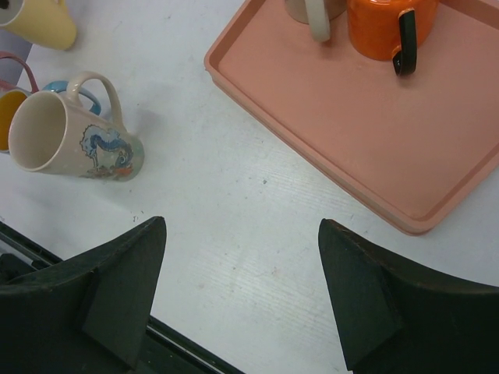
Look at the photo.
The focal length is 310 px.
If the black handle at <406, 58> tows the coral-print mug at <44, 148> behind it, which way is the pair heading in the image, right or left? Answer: right
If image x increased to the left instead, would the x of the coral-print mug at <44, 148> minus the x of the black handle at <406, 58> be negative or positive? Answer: positive
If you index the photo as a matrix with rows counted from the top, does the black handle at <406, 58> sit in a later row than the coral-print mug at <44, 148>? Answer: no
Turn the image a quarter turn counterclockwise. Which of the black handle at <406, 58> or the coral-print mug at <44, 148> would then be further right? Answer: the coral-print mug
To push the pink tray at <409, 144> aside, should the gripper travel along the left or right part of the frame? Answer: right
